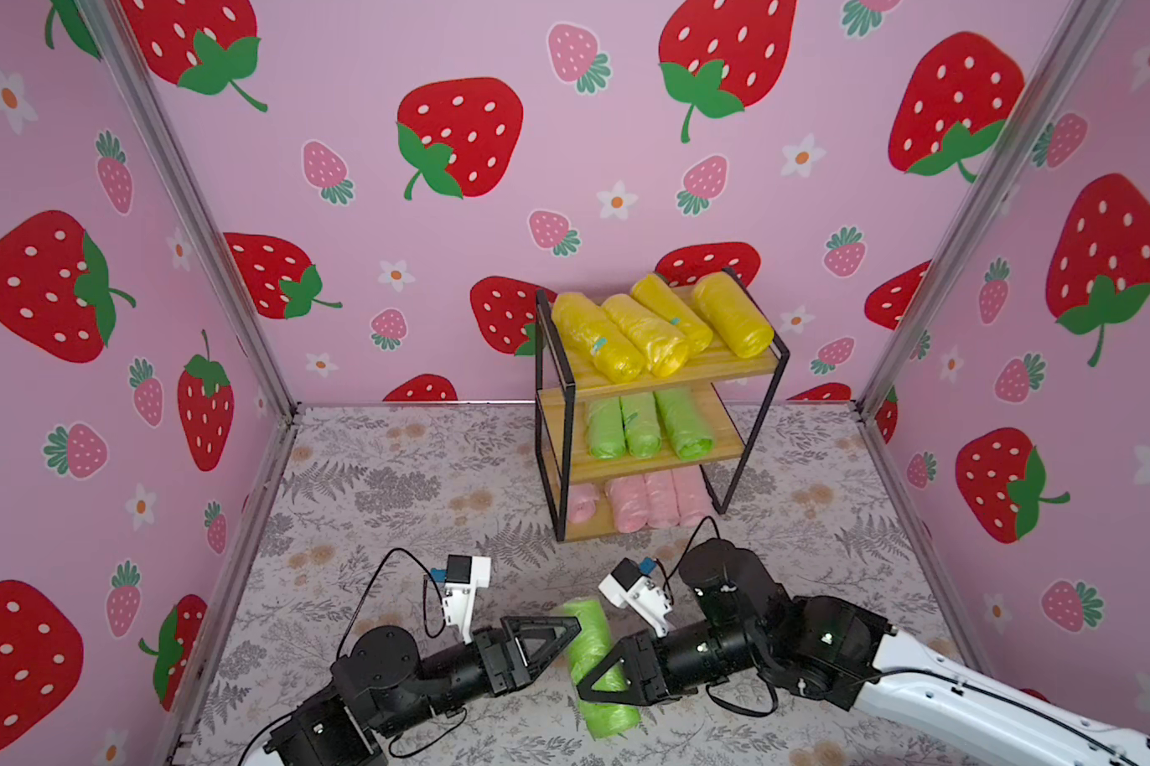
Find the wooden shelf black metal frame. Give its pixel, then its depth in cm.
(651, 455), 91.4 cm
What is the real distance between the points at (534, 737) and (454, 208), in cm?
79.3
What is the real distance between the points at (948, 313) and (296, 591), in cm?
118.9
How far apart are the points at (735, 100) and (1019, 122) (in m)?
0.392
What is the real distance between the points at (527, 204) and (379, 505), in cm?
56.3
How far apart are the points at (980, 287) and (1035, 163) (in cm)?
17.8
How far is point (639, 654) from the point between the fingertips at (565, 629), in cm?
8.6
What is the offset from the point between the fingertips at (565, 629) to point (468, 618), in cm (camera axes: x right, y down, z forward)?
-9.7, -2.1, -3.7
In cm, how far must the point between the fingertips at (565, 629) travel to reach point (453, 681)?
13.0
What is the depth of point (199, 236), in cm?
94.5
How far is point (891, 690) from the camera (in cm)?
47.4
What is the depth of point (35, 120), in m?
0.662
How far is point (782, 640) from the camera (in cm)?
54.6
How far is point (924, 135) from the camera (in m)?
0.878
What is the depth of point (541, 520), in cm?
106.5
